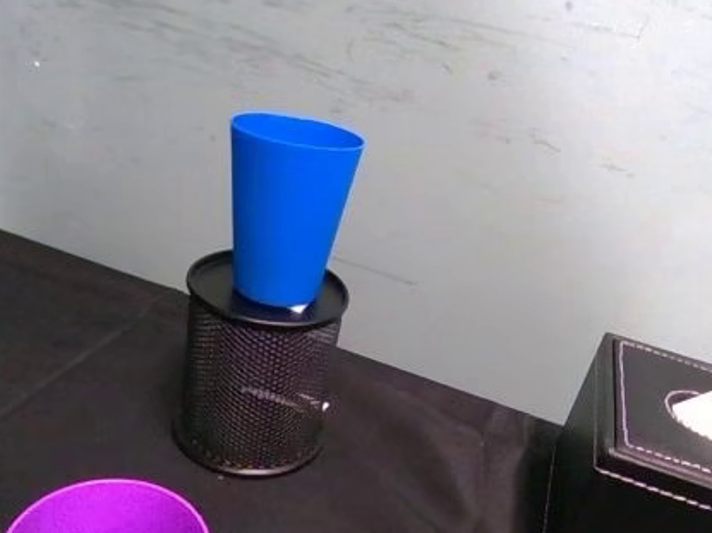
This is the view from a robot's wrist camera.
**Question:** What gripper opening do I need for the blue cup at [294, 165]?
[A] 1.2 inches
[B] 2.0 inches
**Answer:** [B] 2.0 inches

